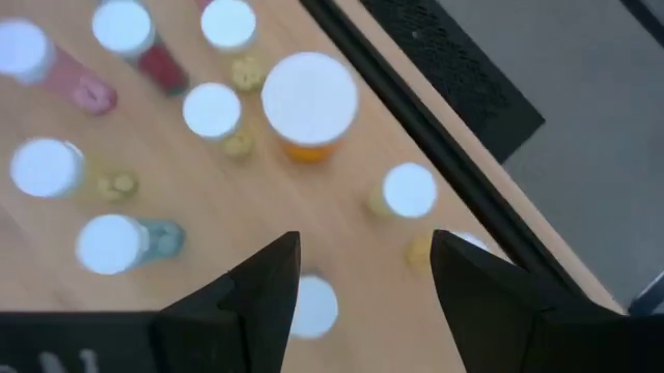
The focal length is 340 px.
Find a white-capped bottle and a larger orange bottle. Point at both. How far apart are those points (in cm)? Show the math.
White-capped bottle: at (310, 309), depth ≈ 15.0 cm
Larger orange bottle: at (309, 98), depth ≈ 15.8 cm
Offset across the image ≈ 9.6 cm
Depth offset = 15.8 − 15.0 = 0.8 cm
Total distance = √(offset across the image² + depth offset²) = √(9.6² + 0.8²) = 9.6 cm
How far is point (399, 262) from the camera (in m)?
0.218
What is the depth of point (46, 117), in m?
0.208
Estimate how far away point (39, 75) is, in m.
0.158
